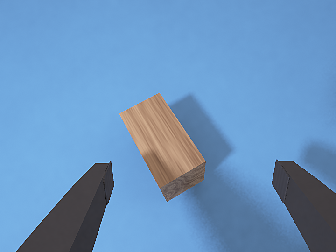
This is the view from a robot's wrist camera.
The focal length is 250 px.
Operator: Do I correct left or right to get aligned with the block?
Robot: Left.
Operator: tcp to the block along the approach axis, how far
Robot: 3.5 centimetres.
